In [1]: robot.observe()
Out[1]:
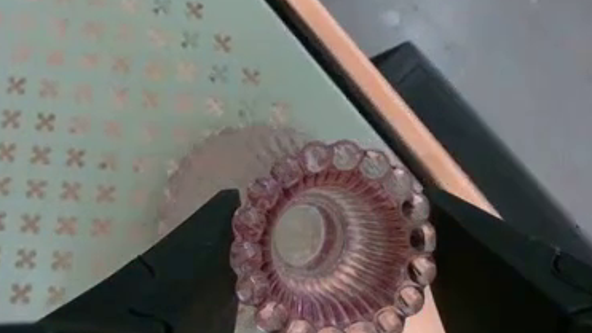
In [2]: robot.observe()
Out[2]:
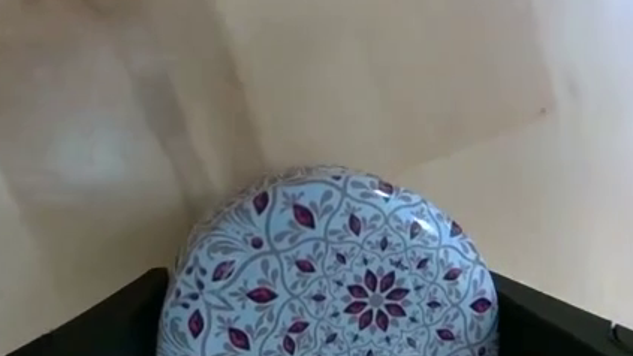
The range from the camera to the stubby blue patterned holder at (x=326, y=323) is 8.2 centimetres.
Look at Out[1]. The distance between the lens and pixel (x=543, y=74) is 124.6 centimetres.
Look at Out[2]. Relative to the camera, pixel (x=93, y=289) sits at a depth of 10.9 centimetres.
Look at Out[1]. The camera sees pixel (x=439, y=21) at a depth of 121.4 centimetres.
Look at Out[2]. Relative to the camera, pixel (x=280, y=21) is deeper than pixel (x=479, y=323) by 2.6 centimetres.
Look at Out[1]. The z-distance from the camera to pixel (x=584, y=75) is 126.2 centimetres.
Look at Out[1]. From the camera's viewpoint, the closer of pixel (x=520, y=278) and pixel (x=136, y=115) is pixel (x=520, y=278).
